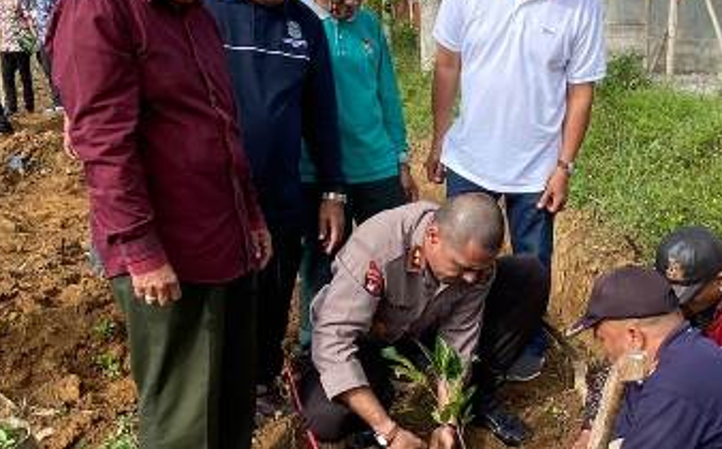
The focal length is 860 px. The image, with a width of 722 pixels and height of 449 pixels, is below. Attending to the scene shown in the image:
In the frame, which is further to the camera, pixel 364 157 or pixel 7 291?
pixel 7 291

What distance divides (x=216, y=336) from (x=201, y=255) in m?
0.25

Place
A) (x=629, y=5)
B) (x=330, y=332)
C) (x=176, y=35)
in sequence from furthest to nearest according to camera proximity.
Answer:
(x=629, y=5) > (x=330, y=332) > (x=176, y=35)

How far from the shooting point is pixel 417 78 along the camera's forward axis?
36.8 feet

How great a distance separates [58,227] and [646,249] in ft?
14.1

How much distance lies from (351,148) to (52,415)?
169cm

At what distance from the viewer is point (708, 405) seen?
209 cm

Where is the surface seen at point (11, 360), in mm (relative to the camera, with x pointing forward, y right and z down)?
(4210, -1628, 642)

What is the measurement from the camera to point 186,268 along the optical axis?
2.42 meters

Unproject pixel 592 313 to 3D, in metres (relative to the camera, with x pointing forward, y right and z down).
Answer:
(2.21, 0.61, 0.23)

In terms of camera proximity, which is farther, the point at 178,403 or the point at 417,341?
the point at 417,341

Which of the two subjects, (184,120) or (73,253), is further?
(73,253)

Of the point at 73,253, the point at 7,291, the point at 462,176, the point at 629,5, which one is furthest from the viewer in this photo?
the point at 629,5

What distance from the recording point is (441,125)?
3834 millimetres

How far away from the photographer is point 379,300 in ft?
10.0

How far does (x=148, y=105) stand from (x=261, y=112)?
2.66ft

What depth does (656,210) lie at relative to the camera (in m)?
5.02

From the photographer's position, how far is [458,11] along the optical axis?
362 cm

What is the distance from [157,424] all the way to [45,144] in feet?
23.8

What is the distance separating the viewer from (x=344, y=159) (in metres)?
3.71

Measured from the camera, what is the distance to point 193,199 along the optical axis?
2.42 m

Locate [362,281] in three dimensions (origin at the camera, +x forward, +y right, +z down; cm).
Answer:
(300, 1, 20)

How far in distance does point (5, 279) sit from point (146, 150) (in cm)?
308
